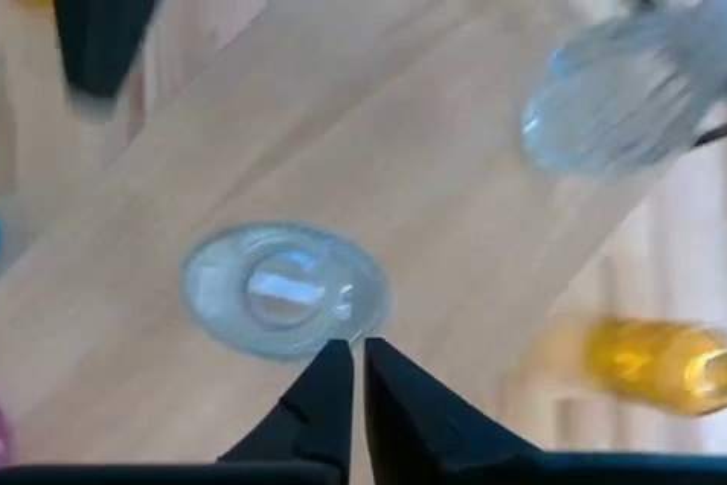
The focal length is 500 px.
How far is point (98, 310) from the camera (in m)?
0.221
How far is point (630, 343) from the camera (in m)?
0.339
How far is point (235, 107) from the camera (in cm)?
23.0
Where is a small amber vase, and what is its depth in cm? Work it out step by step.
Position in the image: (671, 365)
Opposite edges: (663, 408), (677, 322)
Size in the image = sqrt((677 - 663)**2 + (408 - 322)**2) = 87 px
True size ~ 5.6 cm
Depth = focal length * true size / size in the image = 500 * 5.6 / 87 = 32.2 cm
